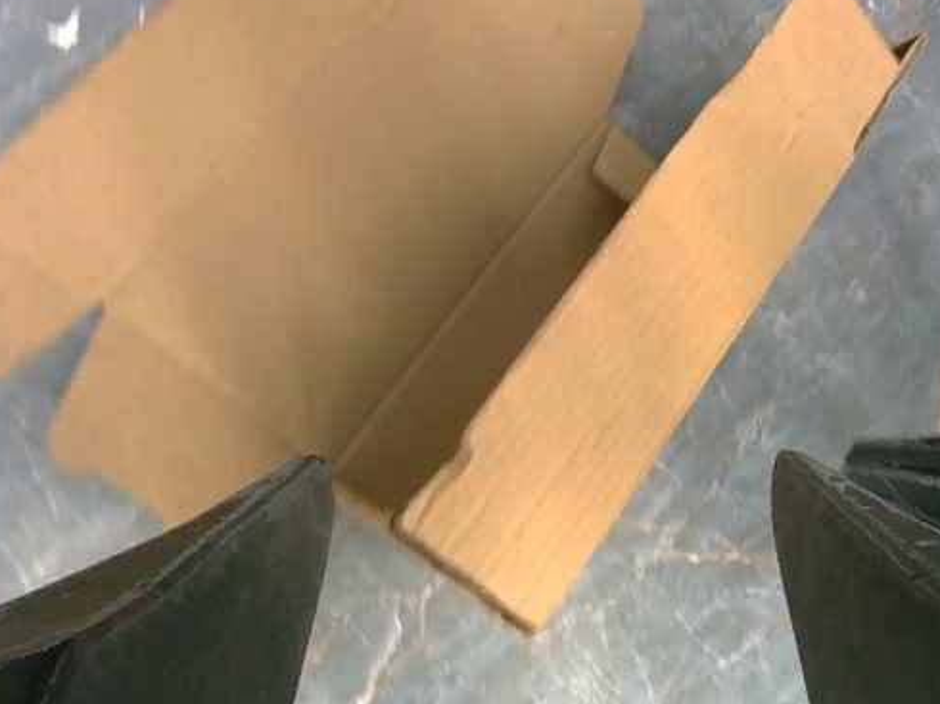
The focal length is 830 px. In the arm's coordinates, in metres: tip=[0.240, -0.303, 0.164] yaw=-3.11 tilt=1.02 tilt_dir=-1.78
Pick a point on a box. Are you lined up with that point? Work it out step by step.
Box: at (323, 185)
Spot straight below the gripper: (462, 467)
Error right in the picture ≈ -0.028 m
Error up in the picture ≈ 0.097 m
Picture right, in the arm's axes = (cos(yaw), sin(yaw)) = (cos(-3.11), sin(-3.11)) = (-1.000, -0.032)
Picture up, in the arm's axes = (-sin(yaw), cos(yaw)) = (0.032, -1.000)
Move = error right × picture right + error up × picture up = -0.028 × (-1.000, -0.032) + 0.097 × (0.032, -1.000) = (0.031, -0.096) m
New position = tip + move = (0.240, -0.303) + (0.031, -0.096) = (0.271, -0.399) m
Distance to move = √(0.031² + (-0.096)²) = 0.101 m
Lined up (within 0.02 m)? 0.101 ≥ 0.02, so no
